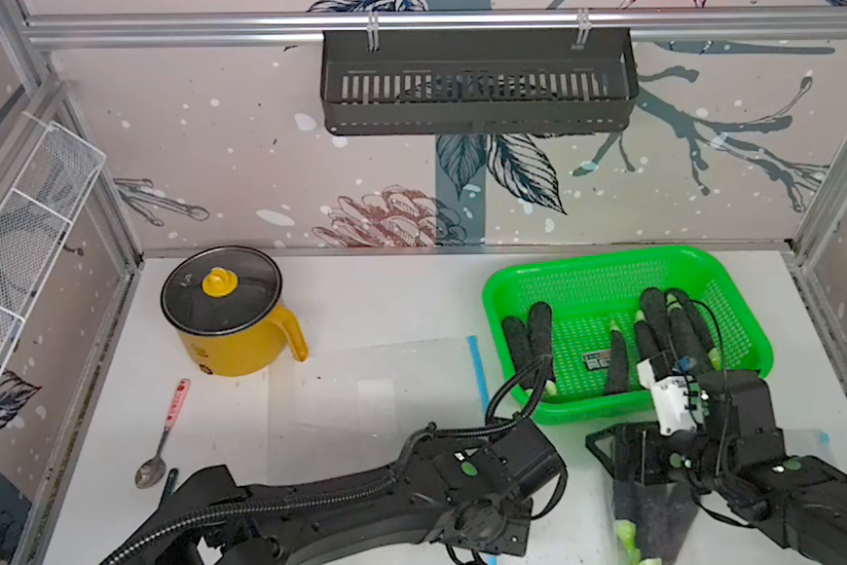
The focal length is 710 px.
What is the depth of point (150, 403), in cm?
104.0
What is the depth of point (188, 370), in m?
1.080
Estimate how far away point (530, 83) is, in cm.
108.3
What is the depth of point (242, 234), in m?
1.251
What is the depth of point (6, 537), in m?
0.929
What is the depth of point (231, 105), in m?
1.076
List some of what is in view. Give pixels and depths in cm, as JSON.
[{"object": "black hanging wire shelf", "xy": [426, 84], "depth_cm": 108.3}]
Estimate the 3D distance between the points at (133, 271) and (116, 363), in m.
0.229
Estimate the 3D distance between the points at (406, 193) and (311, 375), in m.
0.355
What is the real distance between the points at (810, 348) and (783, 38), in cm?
47.1
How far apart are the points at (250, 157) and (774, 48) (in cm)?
79.2
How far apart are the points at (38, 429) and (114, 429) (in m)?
0.104
